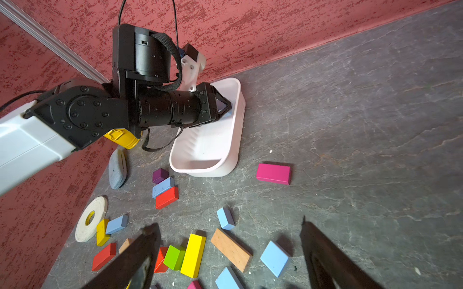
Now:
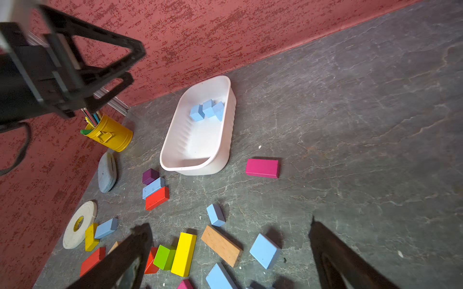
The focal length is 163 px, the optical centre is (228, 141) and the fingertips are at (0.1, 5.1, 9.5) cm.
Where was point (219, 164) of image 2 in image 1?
[228, 166]
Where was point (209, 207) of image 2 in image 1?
[219, 211]
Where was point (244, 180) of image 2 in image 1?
[254, 185]
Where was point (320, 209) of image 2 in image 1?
[333, 219]
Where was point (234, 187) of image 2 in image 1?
[244, 191]
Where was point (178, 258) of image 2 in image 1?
[188, 259]
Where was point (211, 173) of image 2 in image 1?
[221, 175]
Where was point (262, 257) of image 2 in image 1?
[273, 264]
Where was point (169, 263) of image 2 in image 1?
[178, 263]
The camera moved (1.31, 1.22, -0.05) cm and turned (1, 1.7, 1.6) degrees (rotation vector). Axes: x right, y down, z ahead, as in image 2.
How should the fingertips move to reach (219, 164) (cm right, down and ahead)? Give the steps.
Same point in image 1: (228, 166)
Lens distortion: small
With the camera's turn undone = (228, 166) rotated by (-1, -1.7, -1.6) degrees = (224, 169)
Disparity in x = 224 − 219 = 5 px, too small to triangulate
Estimated depth ≈ 33.9 cm
Right of the camera ≈ -1.9 cm
Down from the camera ≈ 4.4 cm
From the fingertips = (right, down, depth) − fingertips = (-1.9, 4.4, 33.9) − (0.1, 5.1, 9.5) = (-2.0, -0.7, 24.4) cm
Is that point where the fingertips would close? no
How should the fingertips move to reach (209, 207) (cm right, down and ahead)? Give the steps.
Same point in image 1: (219, 211)
Lens distortion: small
With the camera's turn undone = (219, 211) rotated by (-1, -1.7, -1.6) degrees = (216, 215)
Disparity in y = 215 − 207 = 8 px, too small to triangulate
Estimated depth ≈ 29.7 cm
Right of the camera ≈ -3.5 cm
Down from the camera ≈ 11.3 cm
From the fingertips = (right, down, depth) − fingertips = (-3.5, 11.3, 29.7) − (0.1, 5.1, 9.5) = (-3.6, 6.2, 20.2) cm
Is that point where the fingertips would close? no
